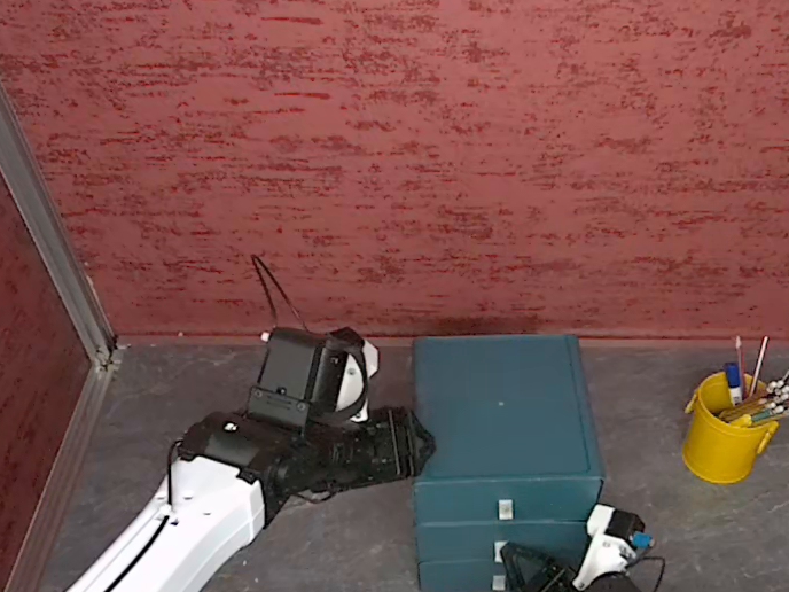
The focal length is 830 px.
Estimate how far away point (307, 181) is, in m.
1.06
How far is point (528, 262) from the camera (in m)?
1.16
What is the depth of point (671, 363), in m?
1.23
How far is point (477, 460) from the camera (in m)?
0.82
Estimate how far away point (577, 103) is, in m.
0.97
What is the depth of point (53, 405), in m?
1.15
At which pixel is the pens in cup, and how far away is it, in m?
(762, 399), 0.956 m
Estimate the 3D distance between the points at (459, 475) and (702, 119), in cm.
53.6
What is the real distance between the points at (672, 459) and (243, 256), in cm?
64.8
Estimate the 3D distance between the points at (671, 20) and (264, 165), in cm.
50.7
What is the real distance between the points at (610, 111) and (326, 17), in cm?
34.0
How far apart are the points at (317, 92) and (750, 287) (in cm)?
65.4
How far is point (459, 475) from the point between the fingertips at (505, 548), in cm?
11.9
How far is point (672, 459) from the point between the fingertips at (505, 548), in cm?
33.3
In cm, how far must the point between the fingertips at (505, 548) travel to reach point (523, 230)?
45.9
